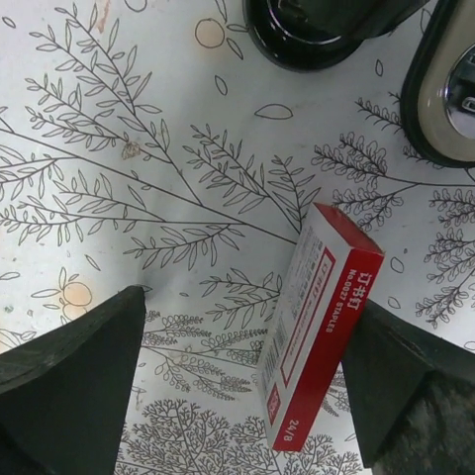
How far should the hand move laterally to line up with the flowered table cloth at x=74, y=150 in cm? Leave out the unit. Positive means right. -5.1
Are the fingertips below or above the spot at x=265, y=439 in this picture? above
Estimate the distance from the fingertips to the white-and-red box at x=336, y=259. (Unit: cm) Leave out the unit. 4.7
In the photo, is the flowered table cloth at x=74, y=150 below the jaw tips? no
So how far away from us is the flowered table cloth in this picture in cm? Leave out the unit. 13.4
